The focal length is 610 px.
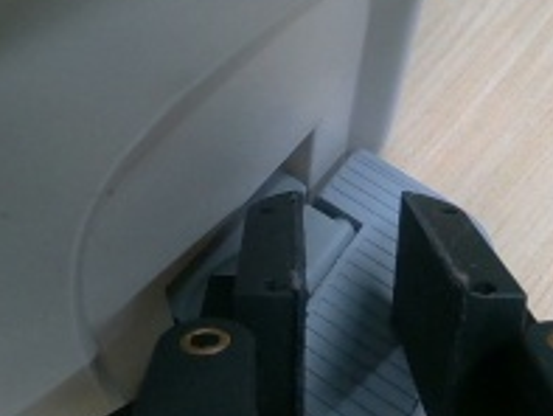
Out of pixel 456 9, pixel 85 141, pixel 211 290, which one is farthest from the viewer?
pixel 456 9

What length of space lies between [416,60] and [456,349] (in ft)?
0.39

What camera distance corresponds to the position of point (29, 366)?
0.07 metres

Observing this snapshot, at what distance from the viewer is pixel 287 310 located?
0.07m

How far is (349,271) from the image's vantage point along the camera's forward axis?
0.332ft

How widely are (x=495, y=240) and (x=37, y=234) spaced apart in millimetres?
106

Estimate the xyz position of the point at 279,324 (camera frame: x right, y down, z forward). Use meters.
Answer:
(0.000, 0.014, 0.073)

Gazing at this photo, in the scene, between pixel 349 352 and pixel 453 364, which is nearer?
pixel 453 364

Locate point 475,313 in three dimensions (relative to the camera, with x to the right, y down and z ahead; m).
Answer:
(0.023, 0.012, 0.068)

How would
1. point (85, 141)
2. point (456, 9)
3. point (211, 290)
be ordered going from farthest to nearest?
point (456, 9), point (211, 290), point (85, 141)

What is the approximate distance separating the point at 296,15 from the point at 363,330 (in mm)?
50

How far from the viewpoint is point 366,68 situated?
95mm

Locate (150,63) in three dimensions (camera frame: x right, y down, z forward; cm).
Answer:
(-1.1, -1.3, 5.6)

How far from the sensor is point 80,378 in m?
0.08

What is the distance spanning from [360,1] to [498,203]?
7.8cm

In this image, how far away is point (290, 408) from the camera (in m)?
0.08

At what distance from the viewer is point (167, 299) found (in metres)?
0.09

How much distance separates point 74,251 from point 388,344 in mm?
53

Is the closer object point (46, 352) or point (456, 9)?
point (46, 352)

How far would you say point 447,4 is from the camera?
18.8cm

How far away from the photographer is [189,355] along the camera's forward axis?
0.07 m

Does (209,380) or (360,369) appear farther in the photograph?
(360,369)
